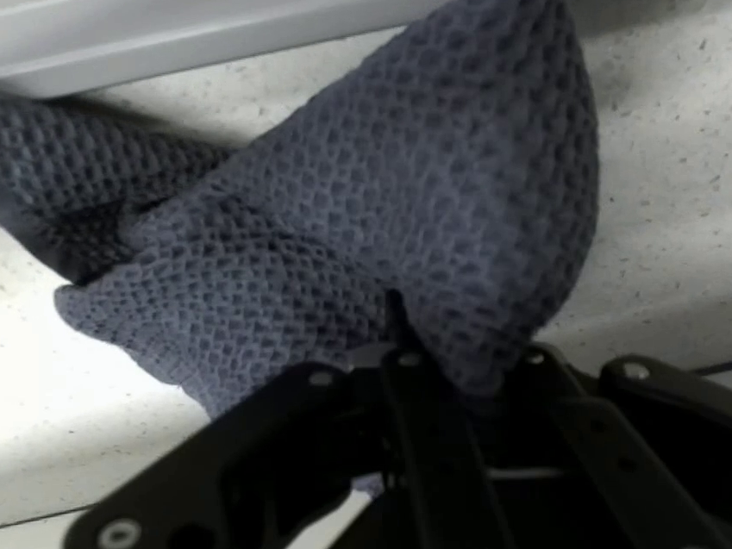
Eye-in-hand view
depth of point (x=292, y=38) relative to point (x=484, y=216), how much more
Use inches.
1.7 inches
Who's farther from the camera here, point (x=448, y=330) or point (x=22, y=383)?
Point (x=22, y=383)
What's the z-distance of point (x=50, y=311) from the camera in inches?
9.9 inches
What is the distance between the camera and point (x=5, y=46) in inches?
6.5 inches
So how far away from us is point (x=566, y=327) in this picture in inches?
10.9 inches
